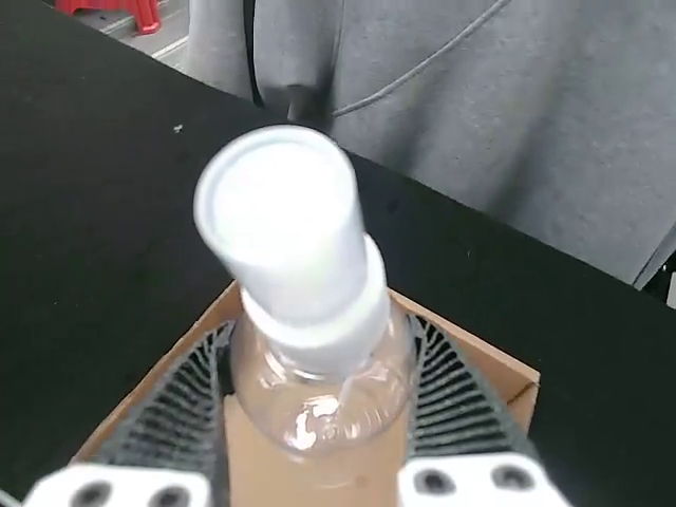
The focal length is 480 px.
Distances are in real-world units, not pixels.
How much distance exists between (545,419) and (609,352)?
6.8cm

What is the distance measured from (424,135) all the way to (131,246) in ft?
0.837

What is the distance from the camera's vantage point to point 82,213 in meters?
0.327

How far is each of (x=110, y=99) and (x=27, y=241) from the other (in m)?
0.142

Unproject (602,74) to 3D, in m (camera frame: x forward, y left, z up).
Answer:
(0.350, -0.196, 0.126)

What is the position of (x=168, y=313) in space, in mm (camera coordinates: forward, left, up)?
(291, 99, -40)

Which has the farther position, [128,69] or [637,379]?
[128,69]

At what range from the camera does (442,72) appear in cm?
38.4

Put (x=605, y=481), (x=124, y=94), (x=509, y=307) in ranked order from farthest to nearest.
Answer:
(x=124, y=94) → (x=509, y=307) → (x=605, y=481)

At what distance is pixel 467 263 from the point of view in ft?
1.081

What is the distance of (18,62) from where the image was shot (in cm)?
40.7

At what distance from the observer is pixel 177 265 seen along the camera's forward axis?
310mm

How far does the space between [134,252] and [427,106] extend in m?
0.258

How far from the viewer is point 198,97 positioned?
1.320 feet

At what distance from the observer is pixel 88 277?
0.982 feet

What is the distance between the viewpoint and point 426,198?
36.3 centimetres

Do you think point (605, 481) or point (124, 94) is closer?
point (605, 481)
